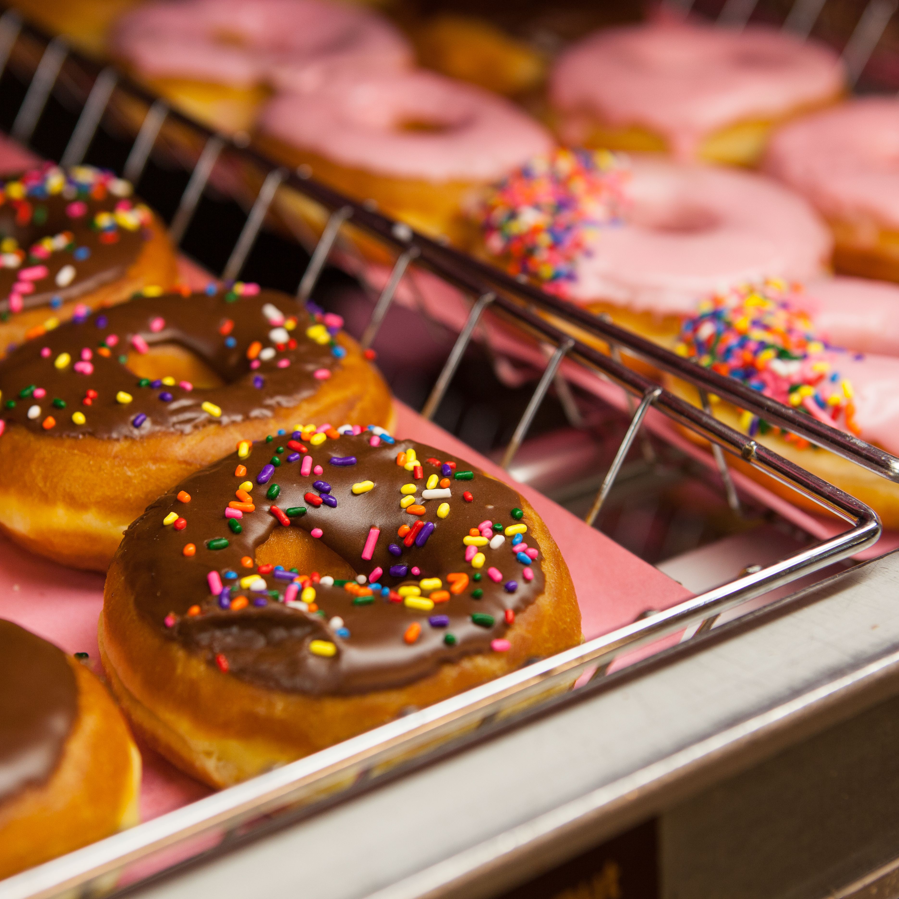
Tell me if the pink frosted donut at (650,235) is beyond 8.1 inches from the camera.
A. No
B. Yes
Answer: B.
Tell me if the chocolate frosted donut with sprinkles at (321,595) is beyond 8 inches from the camera.
A. Yes
B. No
Answer: A.
Tell me if the pink glazed donut with sprinkles at (877,380) is beyond 40 inches from the camera.
A. No
B. Yes
Answer: A.
Tell me if the point at (427,112) is beyond 10 inches from the camera.
A. Yes
B. No
Answer: A.
Tell me if the point at (276,505) is beyond 30 inches from the camera.
A. No
B. Yes
Answer: A.
Tell me if the point at (447,37) is beyond 10 inches from the camera.
A. Yes
B. No
Answer: A.
Range to the point at (573,476)?
A. 9.0 inches
B. 34.4 inches
C. 17.6 inches
D. 4.6 inches
Answer: C.
